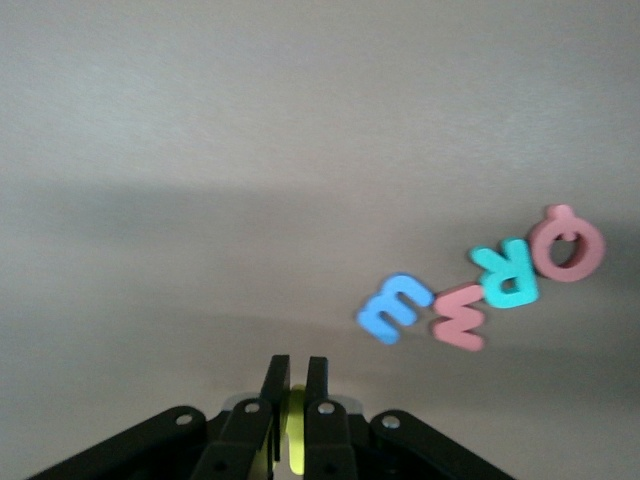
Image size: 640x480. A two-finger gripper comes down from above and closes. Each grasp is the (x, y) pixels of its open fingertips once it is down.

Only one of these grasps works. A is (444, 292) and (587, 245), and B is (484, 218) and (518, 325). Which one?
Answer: B

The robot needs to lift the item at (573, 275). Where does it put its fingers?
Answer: [[465, 220], [502, 364]]

